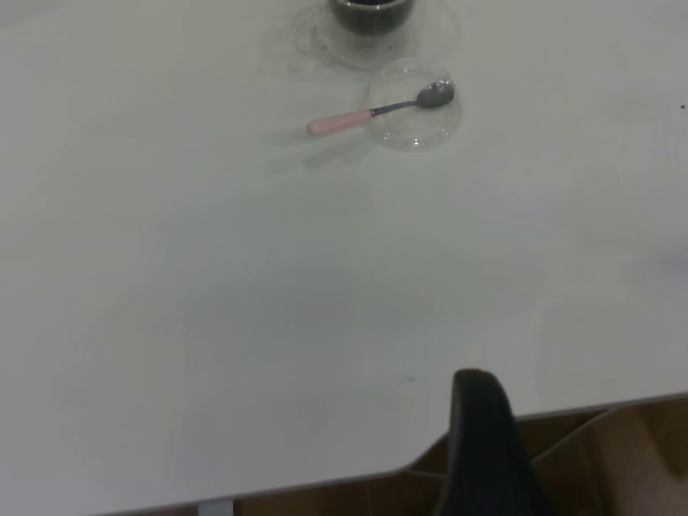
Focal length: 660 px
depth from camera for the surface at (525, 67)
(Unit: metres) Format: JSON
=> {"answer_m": 0.587}
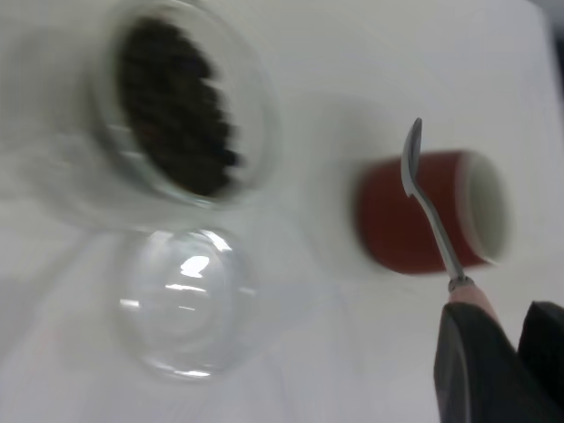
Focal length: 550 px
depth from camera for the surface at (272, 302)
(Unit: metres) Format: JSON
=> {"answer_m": 0.360}
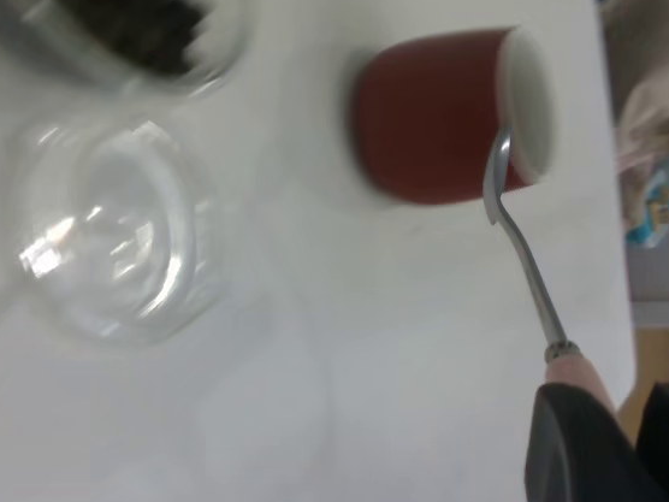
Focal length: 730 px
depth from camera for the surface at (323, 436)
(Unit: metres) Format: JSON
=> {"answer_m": 0.364}
